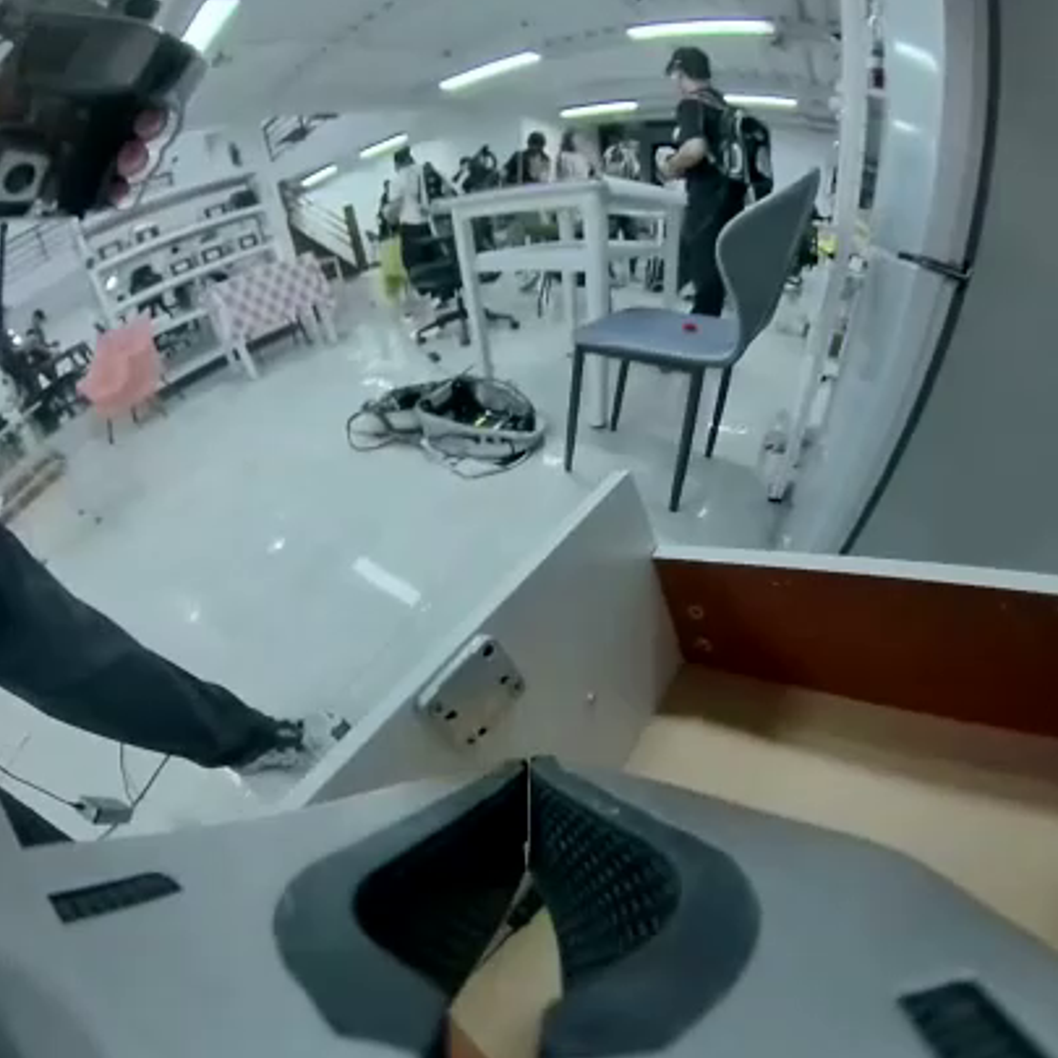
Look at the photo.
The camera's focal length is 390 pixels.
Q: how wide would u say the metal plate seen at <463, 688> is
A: 4.2 cm
